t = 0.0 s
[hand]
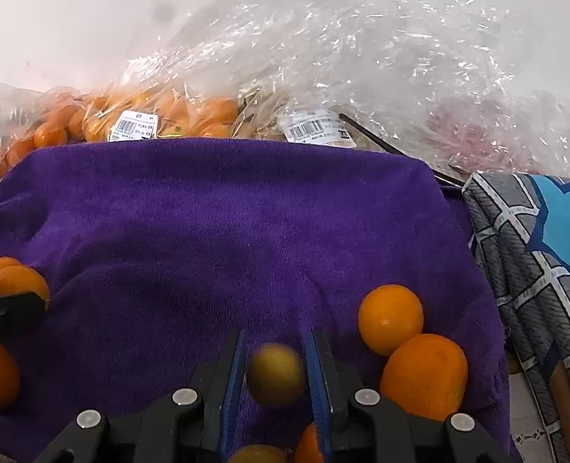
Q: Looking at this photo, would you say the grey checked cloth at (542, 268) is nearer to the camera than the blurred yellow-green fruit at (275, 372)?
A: No.
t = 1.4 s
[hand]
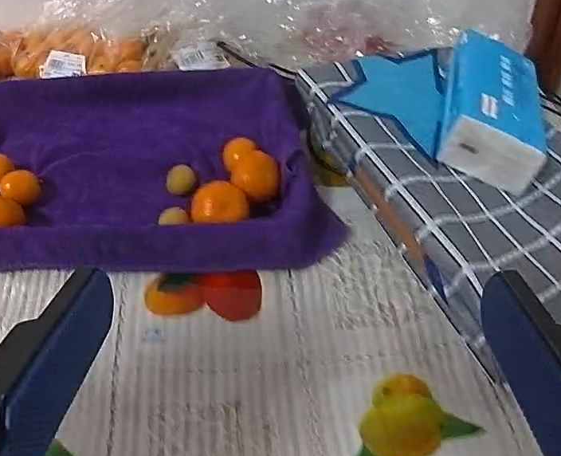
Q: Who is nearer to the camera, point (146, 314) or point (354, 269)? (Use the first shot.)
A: Point (146, 314), I think.
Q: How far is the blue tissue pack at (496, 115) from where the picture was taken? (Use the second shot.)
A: 36.6 cm or so.
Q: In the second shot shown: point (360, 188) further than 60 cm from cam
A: No.
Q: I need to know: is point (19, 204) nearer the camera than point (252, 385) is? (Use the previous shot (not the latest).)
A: No.
